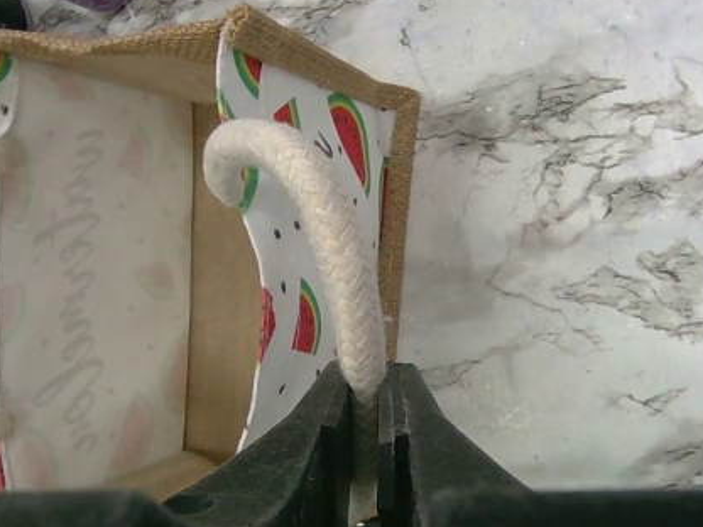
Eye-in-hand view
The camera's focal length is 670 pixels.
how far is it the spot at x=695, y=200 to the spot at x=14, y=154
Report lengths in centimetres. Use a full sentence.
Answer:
A string stretched from the spot at x=695, y=200 to the spot at x=14, y=154 would measure 29.1 centimetres.
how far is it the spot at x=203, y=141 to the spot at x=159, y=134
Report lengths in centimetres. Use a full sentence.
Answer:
A string stretched from the spot at x=203, y=141 to the spot at x=159, y=134 would measure 3.1 centimetres.
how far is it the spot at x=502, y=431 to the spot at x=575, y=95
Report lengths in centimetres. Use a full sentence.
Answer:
A string stretched from the spot at x=502, y=431 to the spot at x=575, y=95 would measure 16.6 centimetres.
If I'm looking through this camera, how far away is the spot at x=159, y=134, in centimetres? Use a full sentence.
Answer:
In this image, the depth of the spot at x=159, y=134 is roughly 35.4 centimetres.
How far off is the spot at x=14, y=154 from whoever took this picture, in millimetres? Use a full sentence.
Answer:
The distance from the camera to the spot at x=14, y=154 is 282 millimetres.
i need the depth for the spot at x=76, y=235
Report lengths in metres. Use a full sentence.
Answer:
In camera coordinates, the spot at x=76, y=235 has a depth of 0.315 metres.
